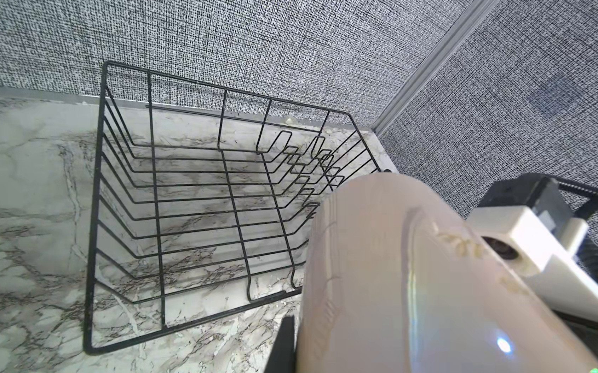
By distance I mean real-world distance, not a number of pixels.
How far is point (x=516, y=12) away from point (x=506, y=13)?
They're about 1.9 cm apart.
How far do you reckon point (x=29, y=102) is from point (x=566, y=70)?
About 96.2 cm, straight-line.
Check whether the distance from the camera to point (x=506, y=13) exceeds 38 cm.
Yes.
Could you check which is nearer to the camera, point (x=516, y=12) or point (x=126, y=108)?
Point (x=126, y=108) is closer.
